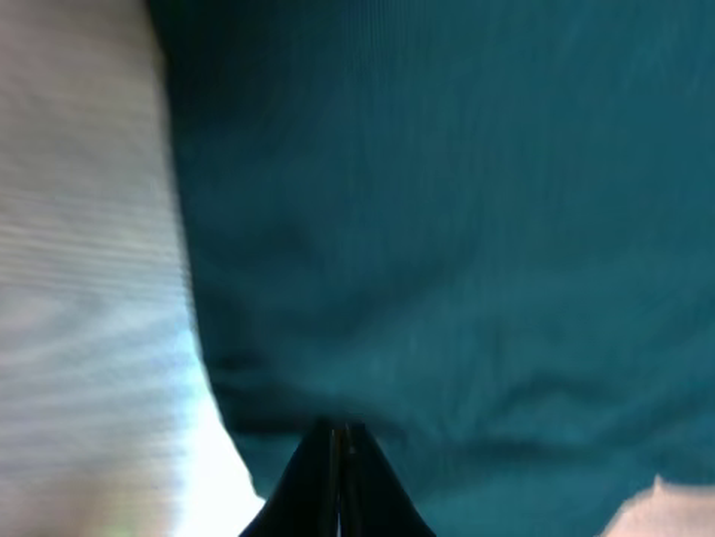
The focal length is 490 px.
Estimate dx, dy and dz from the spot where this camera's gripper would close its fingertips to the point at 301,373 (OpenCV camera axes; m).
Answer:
(-0.016, 0.004, 0.077)

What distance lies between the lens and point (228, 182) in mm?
134

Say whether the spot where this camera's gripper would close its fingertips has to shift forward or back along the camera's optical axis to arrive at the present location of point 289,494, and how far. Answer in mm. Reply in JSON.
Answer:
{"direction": "back", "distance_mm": 32}

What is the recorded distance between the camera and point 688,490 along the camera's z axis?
0.835 ft

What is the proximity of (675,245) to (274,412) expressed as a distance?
0.157 meters

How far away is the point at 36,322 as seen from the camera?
0.143 meters

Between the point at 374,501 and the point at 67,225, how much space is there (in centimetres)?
11.5

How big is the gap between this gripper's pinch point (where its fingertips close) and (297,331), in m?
0.072

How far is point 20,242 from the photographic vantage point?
0.130 metres

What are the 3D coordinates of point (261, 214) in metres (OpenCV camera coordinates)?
(-0.028, -0.016, 0.141)

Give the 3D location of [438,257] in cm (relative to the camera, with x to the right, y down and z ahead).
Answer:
(2.6, -0.4, 16.0)

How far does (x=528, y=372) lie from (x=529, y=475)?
0.066 meters

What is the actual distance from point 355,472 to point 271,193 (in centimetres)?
8.9

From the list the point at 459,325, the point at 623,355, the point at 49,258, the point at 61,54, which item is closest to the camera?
the point at 61,54

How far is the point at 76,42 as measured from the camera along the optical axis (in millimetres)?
110

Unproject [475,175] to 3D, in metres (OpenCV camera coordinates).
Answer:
(0.036, -0.028, 0.148)

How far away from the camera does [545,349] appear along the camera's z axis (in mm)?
188

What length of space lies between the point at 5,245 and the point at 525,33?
6.01 inches

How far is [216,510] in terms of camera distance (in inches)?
7.95

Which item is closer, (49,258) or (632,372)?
(49,258)

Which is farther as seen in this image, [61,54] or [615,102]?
[615,102]

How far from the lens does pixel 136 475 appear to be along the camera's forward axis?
0.600 ft

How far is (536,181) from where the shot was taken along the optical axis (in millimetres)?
152

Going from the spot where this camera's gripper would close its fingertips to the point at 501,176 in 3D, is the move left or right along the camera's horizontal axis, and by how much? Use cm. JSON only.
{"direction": "right", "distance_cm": 4.8}

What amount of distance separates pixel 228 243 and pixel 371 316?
0.180 ft

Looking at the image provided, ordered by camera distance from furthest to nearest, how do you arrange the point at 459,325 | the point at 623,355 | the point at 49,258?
the point at 623,355
the point at 459,325
the point at 49,258

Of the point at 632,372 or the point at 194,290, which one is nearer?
the point at 194,290
